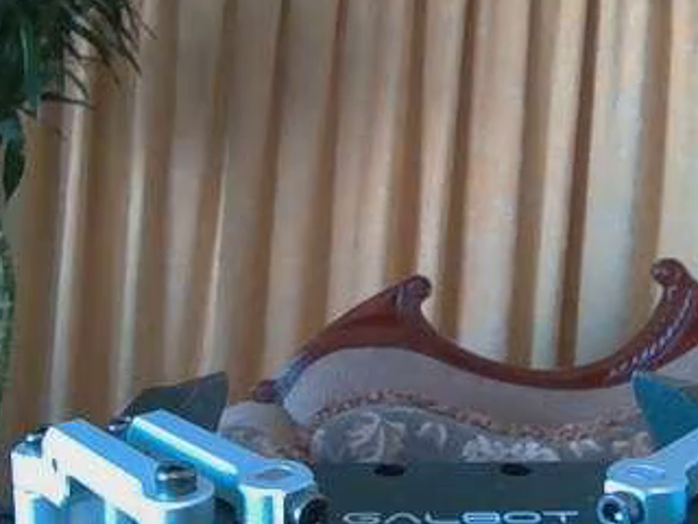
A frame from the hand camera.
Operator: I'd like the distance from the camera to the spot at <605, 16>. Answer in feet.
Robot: About 7.7 ft.
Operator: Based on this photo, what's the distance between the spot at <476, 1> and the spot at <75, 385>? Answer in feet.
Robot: About 5.2 ft.
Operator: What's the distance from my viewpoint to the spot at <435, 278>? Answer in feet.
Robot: About 8.0 ft.
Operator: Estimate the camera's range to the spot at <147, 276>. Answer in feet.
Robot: About 8.3 ft.
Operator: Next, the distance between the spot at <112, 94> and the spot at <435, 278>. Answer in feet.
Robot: About 3.5 ft.
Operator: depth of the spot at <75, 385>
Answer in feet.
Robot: About 8.4 ft.
